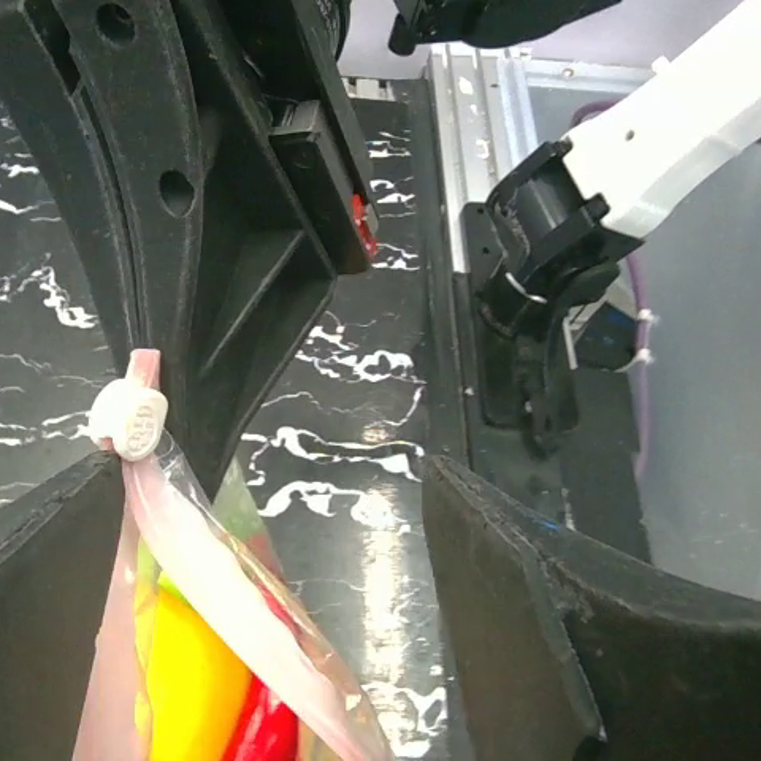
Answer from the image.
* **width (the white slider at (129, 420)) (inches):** 0.6
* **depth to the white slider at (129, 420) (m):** 0.141
